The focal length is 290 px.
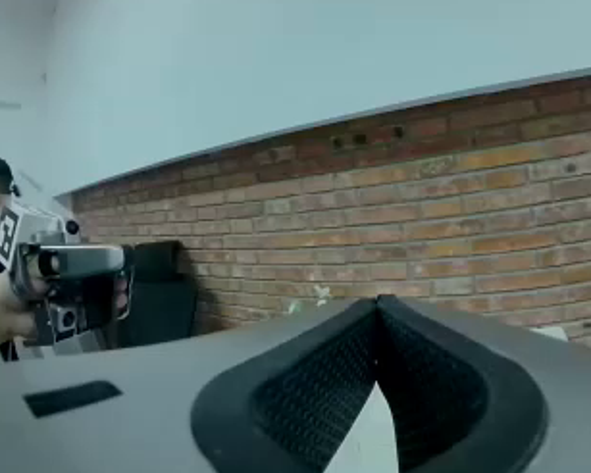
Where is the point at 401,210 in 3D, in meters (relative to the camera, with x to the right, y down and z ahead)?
(0.300, -0.067, 0.800)

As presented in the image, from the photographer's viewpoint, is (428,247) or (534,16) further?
(428,247)

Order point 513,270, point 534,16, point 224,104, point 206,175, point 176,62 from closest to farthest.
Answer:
point 534,16
point 513,270
point 224,104
point 176,62
point 206,175

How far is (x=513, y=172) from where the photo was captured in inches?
23.71

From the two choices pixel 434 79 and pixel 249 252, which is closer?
pixel 434 79

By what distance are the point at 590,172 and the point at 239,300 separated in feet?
4.245

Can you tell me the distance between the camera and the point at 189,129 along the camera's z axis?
989 millimetres

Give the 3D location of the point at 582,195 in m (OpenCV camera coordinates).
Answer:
(0.719, -0.063, 0.514)

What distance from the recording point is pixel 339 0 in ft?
1.956

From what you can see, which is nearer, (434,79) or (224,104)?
(434,79)

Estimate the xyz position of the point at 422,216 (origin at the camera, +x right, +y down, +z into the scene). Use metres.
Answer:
(0.352, -0.047, 0.769)

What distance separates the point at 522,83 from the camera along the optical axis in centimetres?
45.2

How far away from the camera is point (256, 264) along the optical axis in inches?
45.48

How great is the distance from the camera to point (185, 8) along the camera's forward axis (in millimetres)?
903

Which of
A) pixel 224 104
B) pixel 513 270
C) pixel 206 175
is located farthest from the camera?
pixel 206 175

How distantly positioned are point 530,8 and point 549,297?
30.00 inches

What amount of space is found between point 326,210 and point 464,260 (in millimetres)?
449

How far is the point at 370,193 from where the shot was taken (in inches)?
33.00

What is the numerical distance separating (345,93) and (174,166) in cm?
94.4

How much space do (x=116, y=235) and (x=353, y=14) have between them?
1805 mm

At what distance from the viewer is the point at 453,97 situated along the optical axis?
54.6 centimetres

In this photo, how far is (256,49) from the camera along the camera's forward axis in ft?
2.515

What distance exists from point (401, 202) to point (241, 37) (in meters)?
0.714
